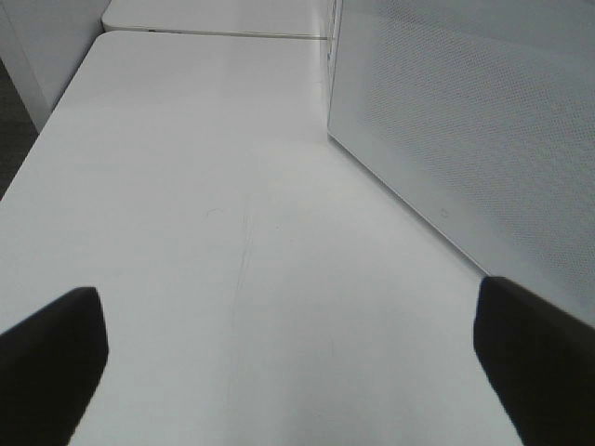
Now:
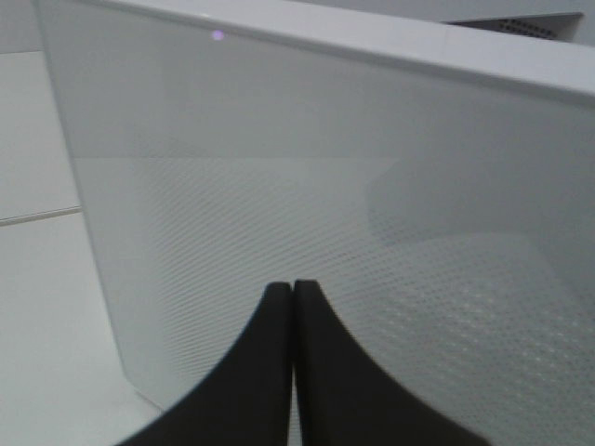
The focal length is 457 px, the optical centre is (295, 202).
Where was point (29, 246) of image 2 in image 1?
[257, 45]
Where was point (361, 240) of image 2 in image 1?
[474, 25]
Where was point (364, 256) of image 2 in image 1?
[473, 34]
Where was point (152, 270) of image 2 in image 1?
[362, 46]
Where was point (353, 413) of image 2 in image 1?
on the gripper
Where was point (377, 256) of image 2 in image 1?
[479, 33]
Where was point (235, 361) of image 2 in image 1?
on the gripper
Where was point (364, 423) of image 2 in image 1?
on the gripper
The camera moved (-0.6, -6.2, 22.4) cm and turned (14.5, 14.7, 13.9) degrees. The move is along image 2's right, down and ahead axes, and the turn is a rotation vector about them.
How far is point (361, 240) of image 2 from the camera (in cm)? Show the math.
In image 1: (474, 25)
Lens distortion: small
Without the rotation = (474, 25) rotated by (-14.5, -14.7, -13.9) degrees = (314, 134)
Disparity in y = 134 - 240 = -106 px
Pixels from centre = 134 - 202 = -68 px
Depth = (focal length × move down - pixels from centre × move ahead) / disparity = (457 × (-6.2) - (-68) × 22.4) / (-106) = (-2833.4 - (-1523.2)) / (-106) = -1310.2 / (-106) = 12.4 cm
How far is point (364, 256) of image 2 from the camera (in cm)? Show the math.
In image 1: (473, 34)
Lens distortion: small
Without the rotation = (473, 34) rotated by (-14.5, -14.7, -13.9) degrees = (315, 142)
Disparity in y = 142 - 256 = -114 px
Pixels from centre = 142 - 202 = -60 px
Depth = (focal length × move down - pixels from centre × move ahead) / disparity = (457 × (-6.2) - (-60) × 22.4) / (-114) = (-2833.4 - (-1344)) / (-114) = -1489.4 / (-114) = 13.1 cm
